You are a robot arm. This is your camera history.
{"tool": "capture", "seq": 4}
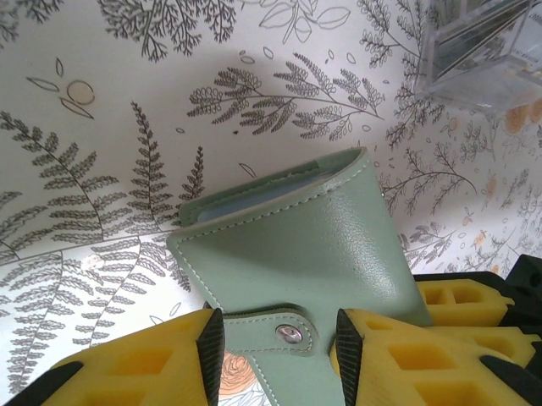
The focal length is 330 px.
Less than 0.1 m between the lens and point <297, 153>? no
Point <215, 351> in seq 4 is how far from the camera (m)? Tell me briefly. Depth: 0.086 m.
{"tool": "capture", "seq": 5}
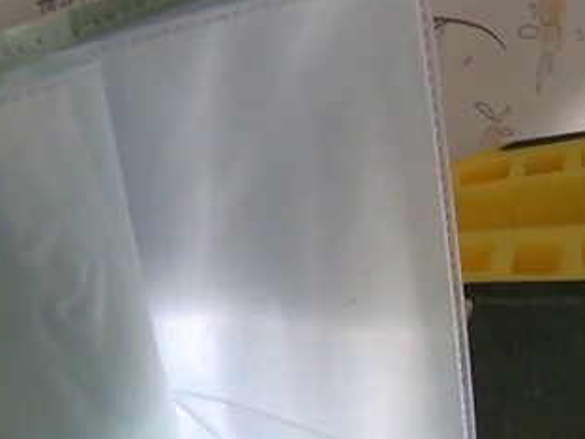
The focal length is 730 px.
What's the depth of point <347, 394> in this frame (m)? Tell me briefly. Roughly 0.123 m.
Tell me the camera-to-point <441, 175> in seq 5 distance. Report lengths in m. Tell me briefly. About 0.111 m.
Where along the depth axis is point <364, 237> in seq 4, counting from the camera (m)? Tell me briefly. It's about 0.103 m away.
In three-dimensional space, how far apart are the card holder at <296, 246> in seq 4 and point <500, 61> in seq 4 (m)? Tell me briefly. Around 0.159 m.
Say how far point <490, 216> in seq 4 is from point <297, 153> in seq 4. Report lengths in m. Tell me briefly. Best guess: 0.232 m.
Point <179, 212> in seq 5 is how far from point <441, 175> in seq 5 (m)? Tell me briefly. Around 0.040 m.
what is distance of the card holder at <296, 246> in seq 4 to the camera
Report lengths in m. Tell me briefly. It's roughly 0.104 m from the lens.
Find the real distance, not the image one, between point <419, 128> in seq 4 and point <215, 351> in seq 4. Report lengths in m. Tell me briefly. About 0.180 m apart.
